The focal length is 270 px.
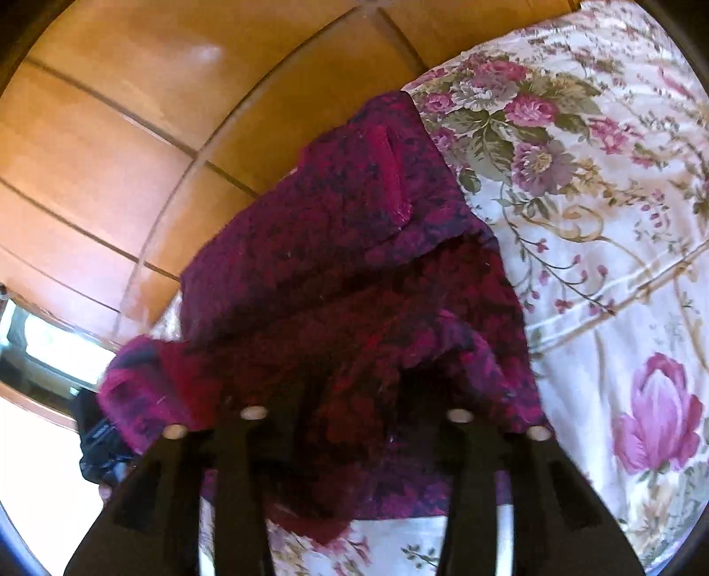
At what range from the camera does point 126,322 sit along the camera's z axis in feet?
2.650

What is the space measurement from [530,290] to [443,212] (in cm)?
6.7

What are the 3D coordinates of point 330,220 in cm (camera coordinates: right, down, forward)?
(-1.7, -5.5, 19.2)

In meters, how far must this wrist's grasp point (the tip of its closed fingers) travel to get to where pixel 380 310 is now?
0.048

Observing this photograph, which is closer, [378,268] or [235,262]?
[378,268]

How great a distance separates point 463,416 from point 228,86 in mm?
482

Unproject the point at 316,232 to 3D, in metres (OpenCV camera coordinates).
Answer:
(-0.028, -0.048, 0.198)

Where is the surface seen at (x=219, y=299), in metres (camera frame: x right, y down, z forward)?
(-0.139, 0.003, 0.259)

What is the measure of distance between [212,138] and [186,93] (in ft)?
0.338

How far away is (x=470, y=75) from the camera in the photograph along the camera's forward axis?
21.5cm

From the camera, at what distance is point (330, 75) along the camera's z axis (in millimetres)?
312

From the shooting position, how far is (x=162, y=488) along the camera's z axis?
0.042 m

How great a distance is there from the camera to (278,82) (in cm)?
30.9

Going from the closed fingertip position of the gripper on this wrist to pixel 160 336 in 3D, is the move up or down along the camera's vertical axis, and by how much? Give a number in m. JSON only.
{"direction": "down", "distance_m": 0.072}

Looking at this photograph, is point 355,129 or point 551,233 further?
point 355,129

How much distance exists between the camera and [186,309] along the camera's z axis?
12.50 inches

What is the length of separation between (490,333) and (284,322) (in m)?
0.156

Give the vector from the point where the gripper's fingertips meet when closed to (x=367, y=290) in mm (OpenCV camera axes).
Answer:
(7, -40, 48)

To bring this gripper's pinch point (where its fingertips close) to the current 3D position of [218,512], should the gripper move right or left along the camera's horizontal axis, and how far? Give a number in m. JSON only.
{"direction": "left", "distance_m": 0.030}

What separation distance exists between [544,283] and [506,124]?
6.02 inches

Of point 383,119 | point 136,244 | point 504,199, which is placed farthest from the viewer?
point 136,244

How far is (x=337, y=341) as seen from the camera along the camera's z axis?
173mm

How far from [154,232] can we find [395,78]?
0.602 meters

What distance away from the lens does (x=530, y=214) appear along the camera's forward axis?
0.142 metres

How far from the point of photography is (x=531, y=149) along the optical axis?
0.504ft

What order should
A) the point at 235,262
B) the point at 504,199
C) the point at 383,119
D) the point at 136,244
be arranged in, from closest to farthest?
the point at 504,199
the point at 383,119
the point at 235,262
the point at 136,244
